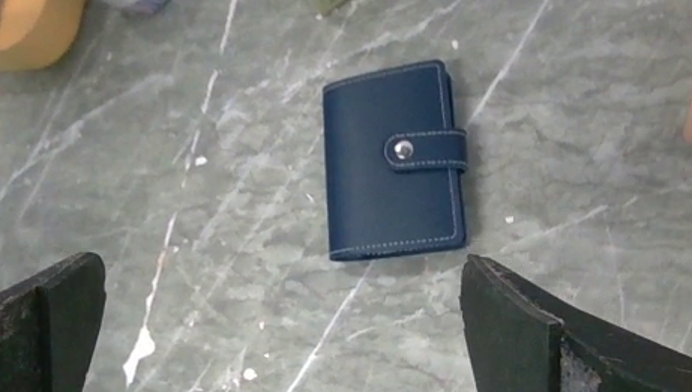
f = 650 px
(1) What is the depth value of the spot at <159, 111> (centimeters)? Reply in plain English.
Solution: Along the camera's viewing axis, the spot at <159, 111> is 45.2 centimeters out.
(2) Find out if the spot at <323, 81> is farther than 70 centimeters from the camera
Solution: no
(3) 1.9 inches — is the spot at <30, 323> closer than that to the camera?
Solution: no
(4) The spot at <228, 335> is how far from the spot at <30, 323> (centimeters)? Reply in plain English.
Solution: The distance from the spot at <30, 323> to the spot at <228, 335> is 28.7 centimeters.
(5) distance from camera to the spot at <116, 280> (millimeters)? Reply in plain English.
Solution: The spot at <116, 280> sits 432 millimeters from the camera.
